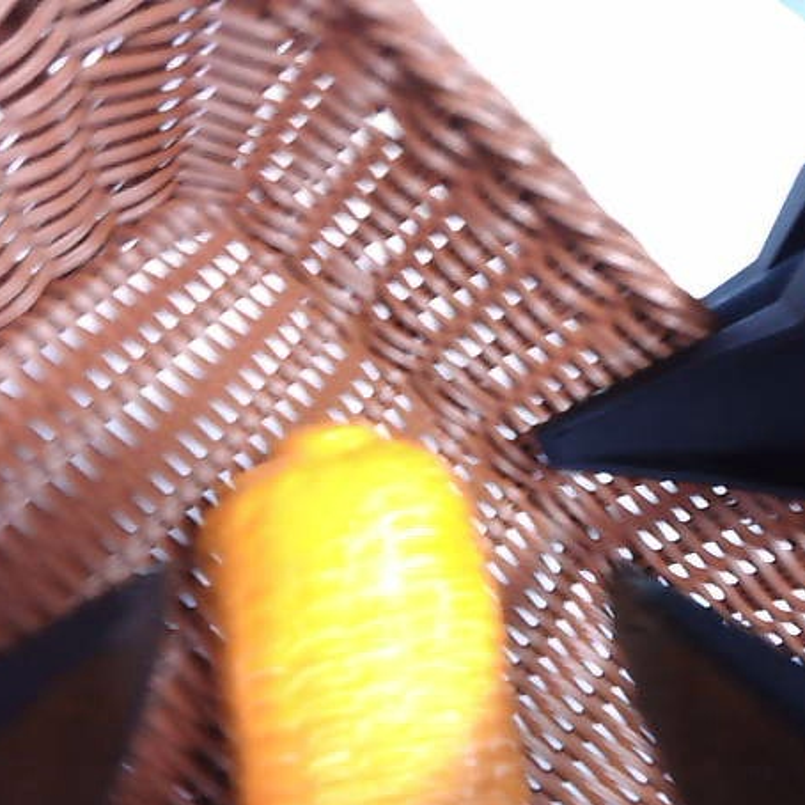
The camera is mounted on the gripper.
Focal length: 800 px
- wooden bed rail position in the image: not in view
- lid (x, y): not in view
